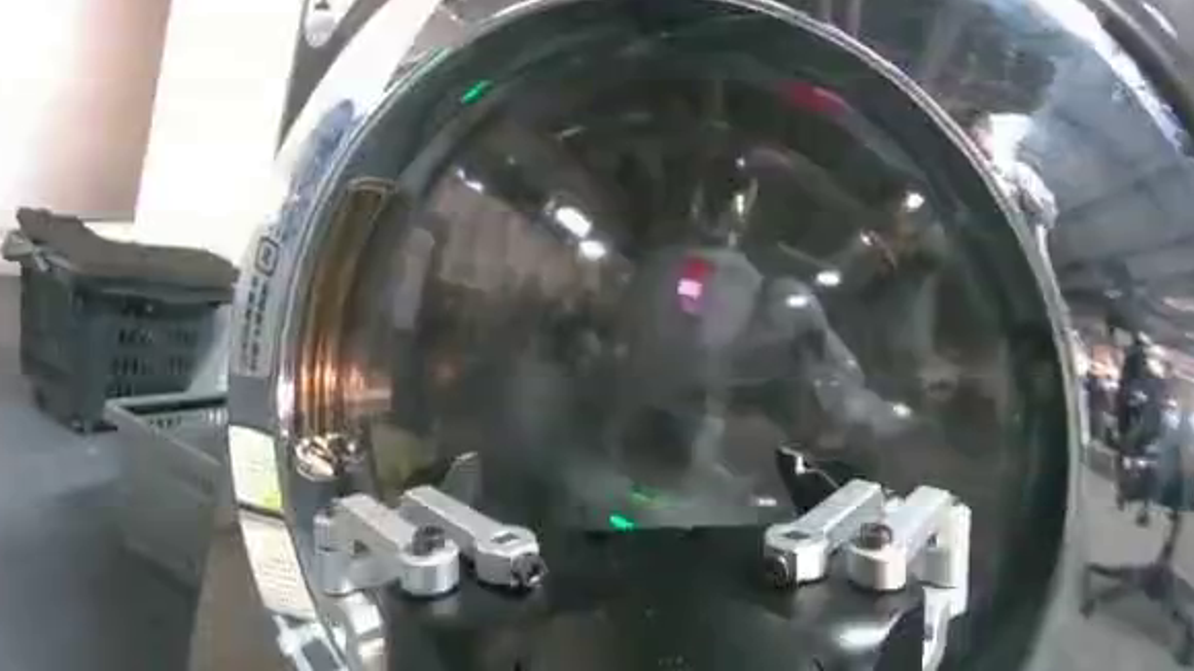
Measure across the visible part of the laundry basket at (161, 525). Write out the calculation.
Actual size ≈ 29.8 cm
Edge pixels: (165, 396), (165, 571)
Size in the image = 571 − 396 = 175 px
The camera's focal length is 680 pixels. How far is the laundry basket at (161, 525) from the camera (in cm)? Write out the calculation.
Distance from the camera = focal length × actual size ÷ size in the image = 680 × 29.8 ÷ 175 = 115.8 cm
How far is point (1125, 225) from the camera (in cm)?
28.0
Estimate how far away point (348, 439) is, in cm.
46.5
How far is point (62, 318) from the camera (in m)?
1.510
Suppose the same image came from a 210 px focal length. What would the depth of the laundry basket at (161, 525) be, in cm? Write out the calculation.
Distance from the camera = focal length × actual size ÷ size in the image = 210 × 29.8 ÷ 175 = 35.8 cm
